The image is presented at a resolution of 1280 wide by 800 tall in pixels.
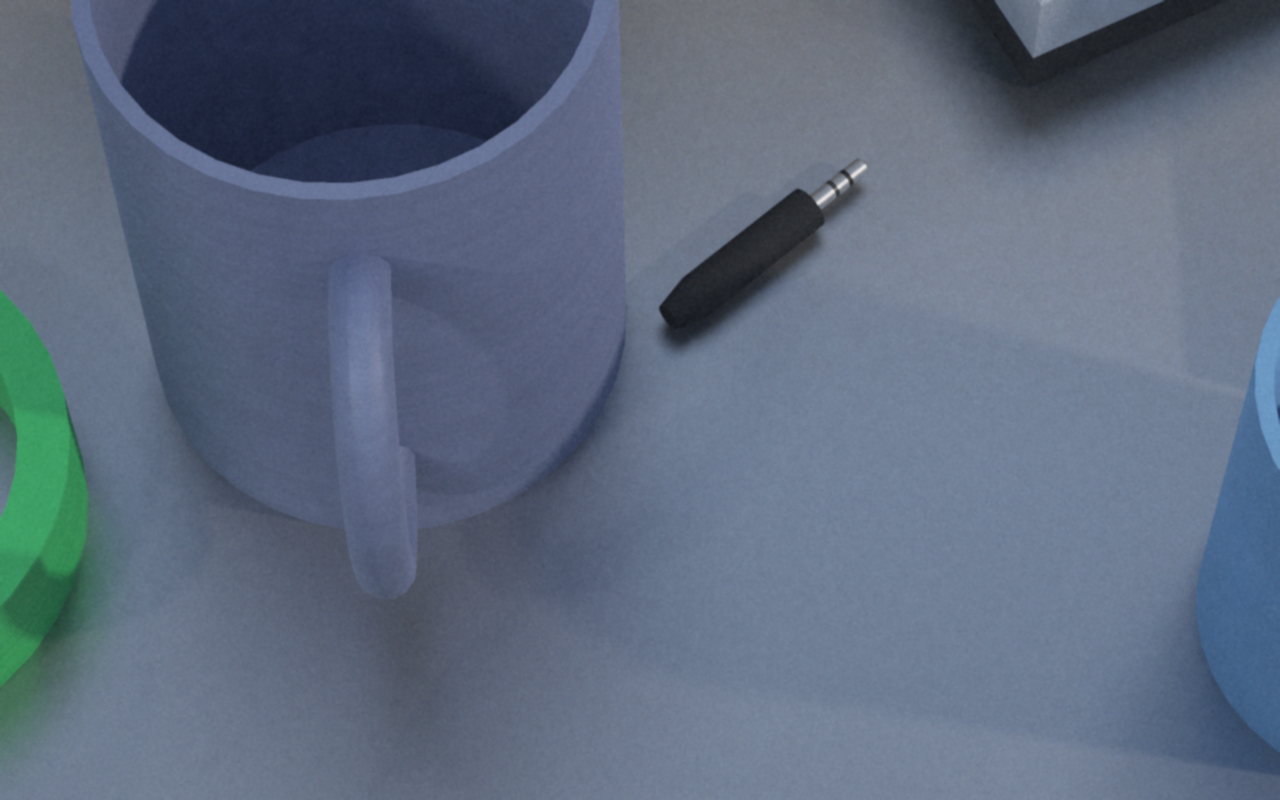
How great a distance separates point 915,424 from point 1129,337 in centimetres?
4.4

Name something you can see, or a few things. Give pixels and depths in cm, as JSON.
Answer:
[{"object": "plug", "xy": [754, 250], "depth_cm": 70.9}]

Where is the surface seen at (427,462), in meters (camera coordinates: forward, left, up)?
(0.670, 0.037, -0.011)

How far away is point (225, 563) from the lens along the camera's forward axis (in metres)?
0.688

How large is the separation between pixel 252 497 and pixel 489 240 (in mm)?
101

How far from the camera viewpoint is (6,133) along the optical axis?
2.403 feet

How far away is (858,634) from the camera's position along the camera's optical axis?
0.680m

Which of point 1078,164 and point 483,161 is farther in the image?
point 1078,164

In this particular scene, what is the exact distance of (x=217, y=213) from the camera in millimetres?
604

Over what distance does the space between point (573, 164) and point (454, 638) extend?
0.103 meters

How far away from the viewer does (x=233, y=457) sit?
0.684m

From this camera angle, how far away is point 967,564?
2.253 ft

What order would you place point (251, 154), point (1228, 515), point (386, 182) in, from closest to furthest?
1. point (386, 182)
2. point (1228, 515)
3. point (251, 154)

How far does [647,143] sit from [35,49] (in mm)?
120

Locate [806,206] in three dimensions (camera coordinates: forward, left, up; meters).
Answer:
(0.713, -0.031, 0.036)

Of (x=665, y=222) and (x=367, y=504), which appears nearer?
(x=367, y=504)

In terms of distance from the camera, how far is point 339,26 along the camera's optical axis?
698 millimetres

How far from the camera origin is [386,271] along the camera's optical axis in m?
0.608
